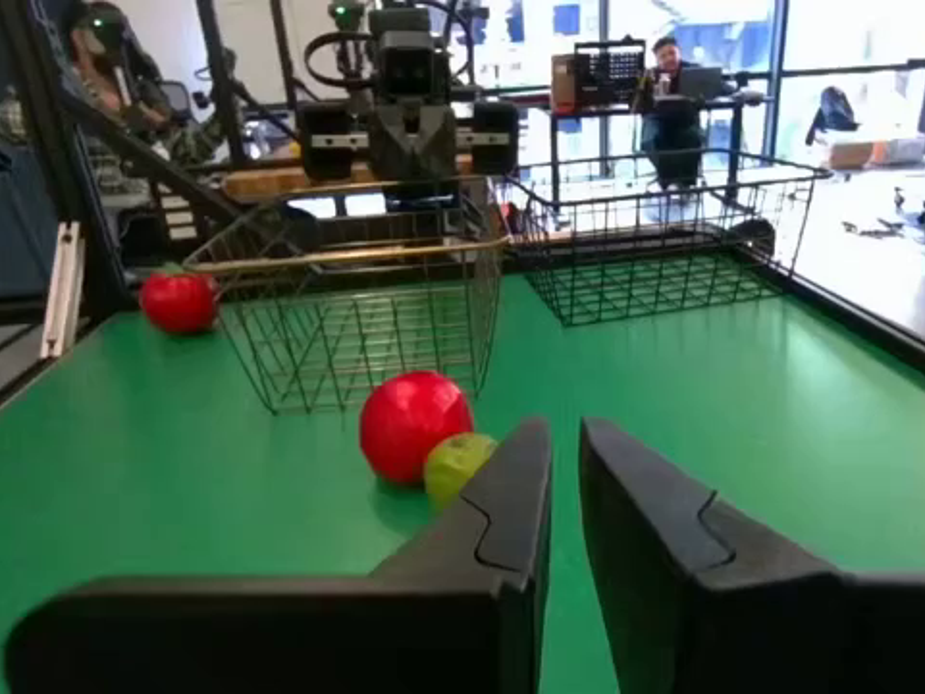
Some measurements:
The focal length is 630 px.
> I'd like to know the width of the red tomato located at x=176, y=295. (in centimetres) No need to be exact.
7 centimetres
